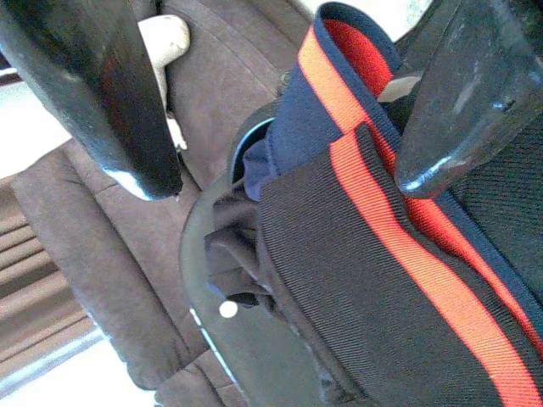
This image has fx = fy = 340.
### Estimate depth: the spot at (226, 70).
72.7cm.

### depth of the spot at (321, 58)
11.1cm.

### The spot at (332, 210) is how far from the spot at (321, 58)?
5.2cm.

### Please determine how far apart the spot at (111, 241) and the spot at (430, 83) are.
109.4cm.

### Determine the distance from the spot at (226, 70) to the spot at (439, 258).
70.7cm.

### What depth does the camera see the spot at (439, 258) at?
10.8cm.

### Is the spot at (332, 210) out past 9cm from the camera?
Yes.

